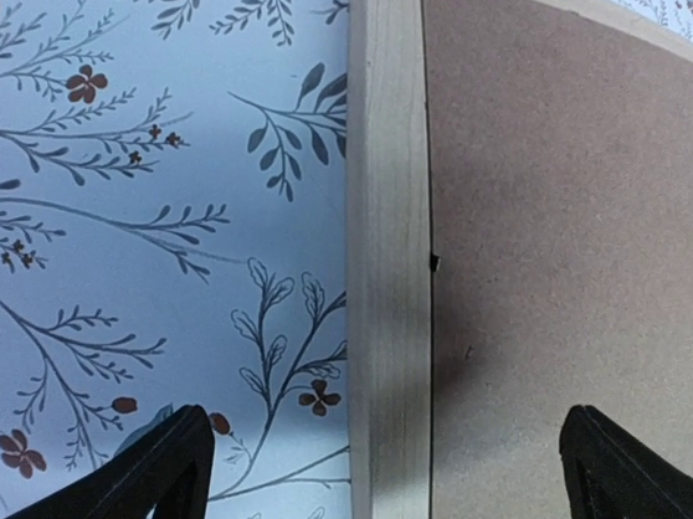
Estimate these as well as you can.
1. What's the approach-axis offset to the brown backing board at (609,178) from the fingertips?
0.076m
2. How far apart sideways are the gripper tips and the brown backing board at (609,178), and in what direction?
right: 0.084m
